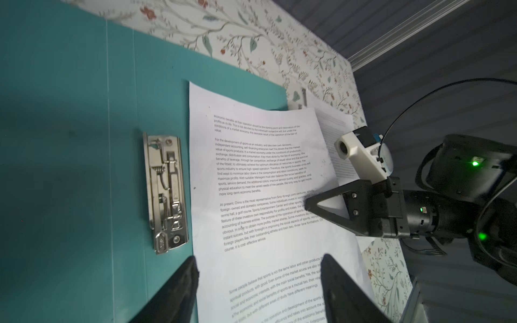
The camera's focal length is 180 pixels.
[request] To move the metal clip toward the middle of the image, do I slide it right or left?
1: right
2: left
[reply] 1
[request] If a depth map placed the page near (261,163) at the distance where the metal clip really is, would the mapped distance for the page be too high or too low?
1: too high
2: too low
[reply] 2
[request] Viewed from the camera, which direction does the metal clip move if it trades places with the page: right or left?
1: left
2: right
[reply] 2
[request] Of the statements the metal clip is nearer or the page is nearer, regarding closeness to the lens, which one holds?
1: the metal clip is nearer
2: the page is nearer
[reply] 1
